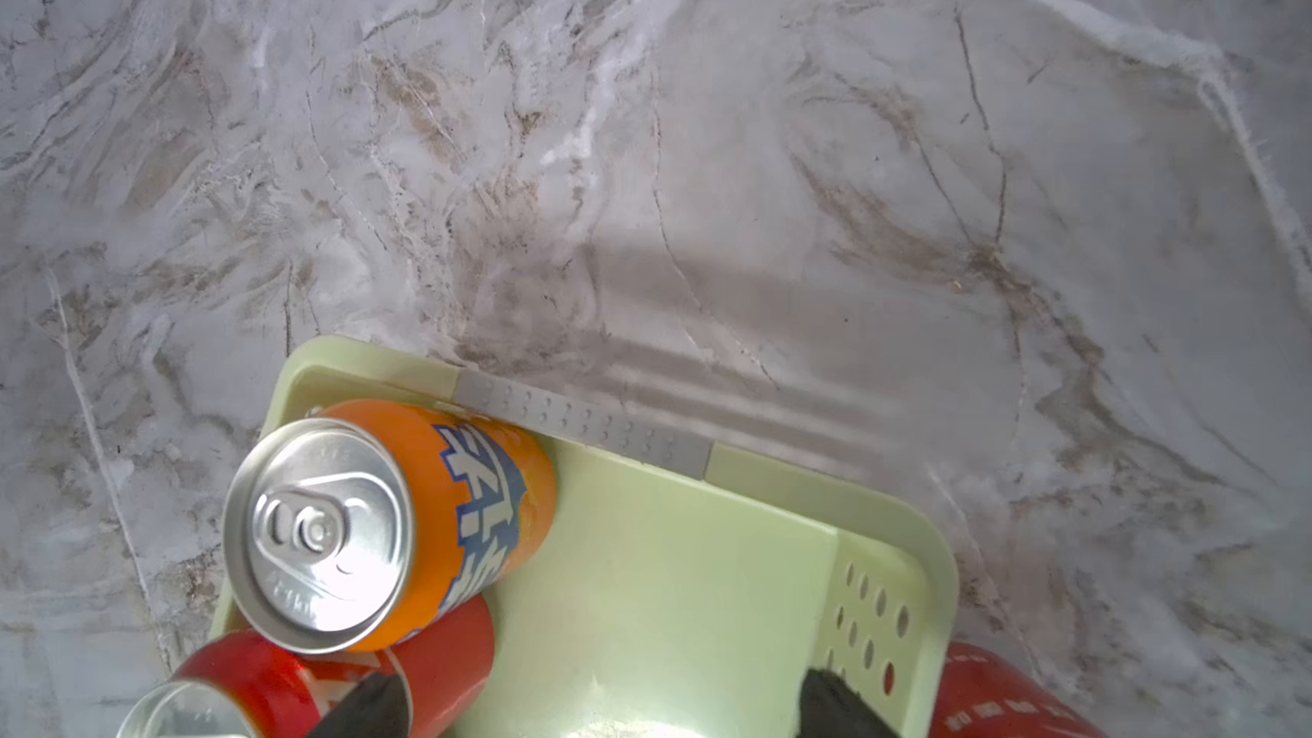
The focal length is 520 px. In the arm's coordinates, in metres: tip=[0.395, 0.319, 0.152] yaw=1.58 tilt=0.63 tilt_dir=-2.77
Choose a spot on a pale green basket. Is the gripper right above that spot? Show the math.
Pale green basket: pixel (718, 571)
Spot straight below the gripper: (681, 571)
Error right in the picture ≈ 0.015 m
Error up in the picture ≈ 0.001 m
Picture right, in the arm's axes = (cos(yaw), sin(yaw)) = (cos(1.58), sin(1.58)) = (-0.009, 1.000)
Picture up, in the arm's axes = (-sin(yaw), cos(yaw)) = (-1.000, -0.009)
Move = error right × picture right + error up × picture up = 0.015 × (-0.009, 1.000) + 0.001 × (-1.000, -0.009) = (-0.001, 0.015) m
Goal = tip + move = (0.395, 0.319) + (-0.001, 0.015) = (0.394, 0.334) m
Distance to move = √((-0.001)² + 0.015²) = 0.015 m
Lined up (within 0.02 m)? 0.015 < 0.02, so yes
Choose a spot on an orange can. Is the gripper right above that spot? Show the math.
Orange can: pixel (391, 504)
Spot straight below the gripper: (681, 571)
Error right in the picture ≈ -0.059 m
Error up in the picture ≈ 0.031 m
Picture right, in the arm's axes = (cos(yaw), sin(yaw)) = (cos(1.58), sin(1.58)) = (-0.009, 1.000)
Picture up, in the arm's axes = (-sin(yaw), cos(yaw)) = (-1.000, -0.009)
Move = error right × picture right + error up × picture up = -0.059 × (-0.009, 1.000) + 0.031 × (-1.000, -0.009) = (-0.030, -0.059) m
Goal = tip + move = (0.395, 0.319) + (-0.030, -0.059) = (0.365, 0.260) m
Distance to move = √((-0.030)² + (-0.059)²) = 0.066 m
Lined up (within 0.02 m)? 0.066 ≥ 0.02, so no
